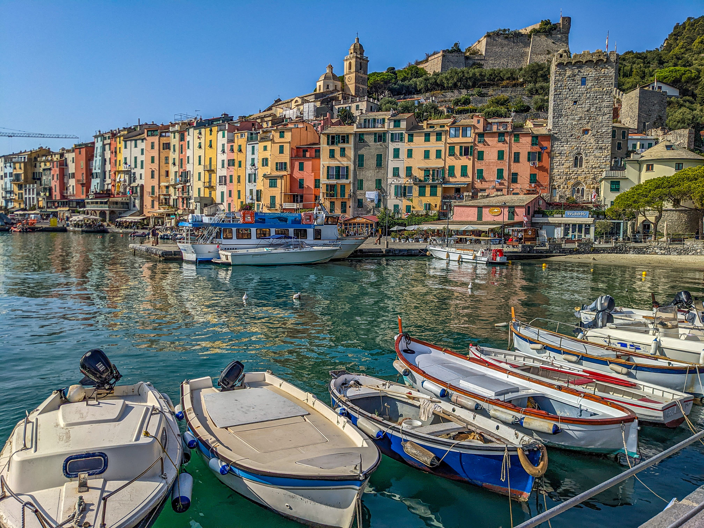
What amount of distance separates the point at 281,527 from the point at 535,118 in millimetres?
71203

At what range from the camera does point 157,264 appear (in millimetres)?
38781

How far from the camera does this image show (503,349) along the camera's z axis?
14438 mm

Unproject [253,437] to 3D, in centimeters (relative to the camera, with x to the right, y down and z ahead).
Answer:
(-142, 250, 776)

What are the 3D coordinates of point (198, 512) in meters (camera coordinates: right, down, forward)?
(-2.13, 3.44, 7.45)

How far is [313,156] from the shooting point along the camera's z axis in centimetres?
6412

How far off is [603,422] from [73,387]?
8.28 meters

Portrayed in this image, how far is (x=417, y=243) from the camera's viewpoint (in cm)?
5275

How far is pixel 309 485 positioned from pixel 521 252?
42.5 m

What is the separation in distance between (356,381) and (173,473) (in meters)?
4.22

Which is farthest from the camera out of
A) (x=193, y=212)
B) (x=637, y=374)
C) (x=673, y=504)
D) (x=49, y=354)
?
(x=193, y=212)

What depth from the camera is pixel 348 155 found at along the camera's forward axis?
200 ft

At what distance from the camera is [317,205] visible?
46.0m

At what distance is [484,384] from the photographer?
1026cm

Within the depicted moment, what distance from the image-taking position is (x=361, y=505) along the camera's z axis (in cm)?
745

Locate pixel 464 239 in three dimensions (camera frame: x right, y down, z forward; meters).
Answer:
(10.52, -2.25, 50.38)

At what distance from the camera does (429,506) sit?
7.75 meters

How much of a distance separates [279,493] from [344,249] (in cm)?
3637

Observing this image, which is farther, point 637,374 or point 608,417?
point 637,374

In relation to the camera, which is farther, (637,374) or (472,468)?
(637,374)

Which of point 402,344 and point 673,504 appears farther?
point 402,344

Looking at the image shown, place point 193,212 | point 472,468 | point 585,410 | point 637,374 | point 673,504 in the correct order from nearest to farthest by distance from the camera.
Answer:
point 673,504, point 472,468, point 585,410, point 637,374, point 193,212

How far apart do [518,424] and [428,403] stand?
61.8 inches
